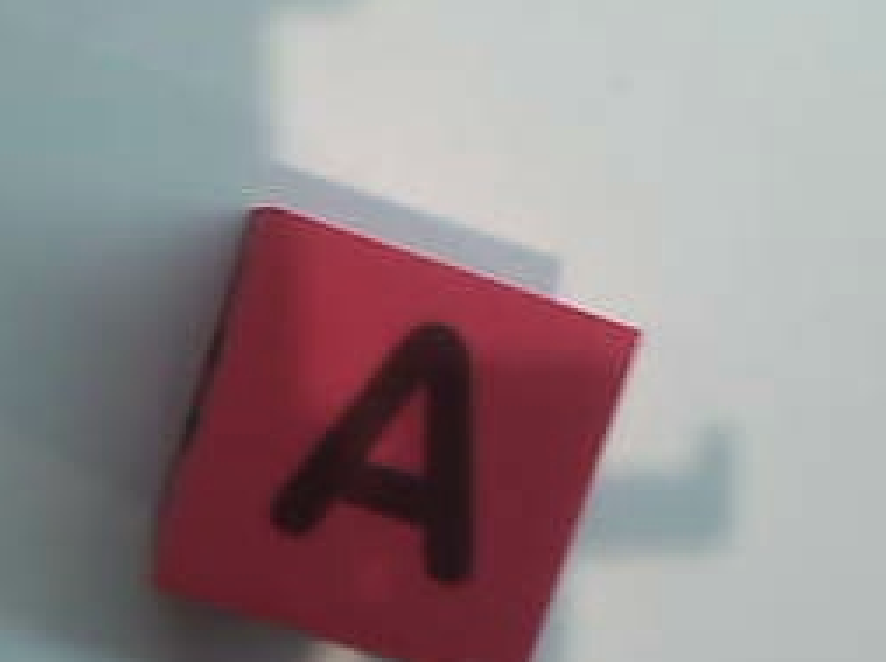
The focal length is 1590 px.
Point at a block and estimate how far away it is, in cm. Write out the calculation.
Location: (400, 422)
Opposite edges: (196, 392), (578, 507)
Apparent size = √((578 - 196)² + (507 - 392)²) = 399 px
Real size ≈ 5.1 cm
Depth = focal length · real size / apparent size = 1590 · 5.1 / 399 = 20.3 cm
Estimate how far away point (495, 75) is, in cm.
24.9
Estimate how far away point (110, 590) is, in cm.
25.1
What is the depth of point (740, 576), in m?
0.262
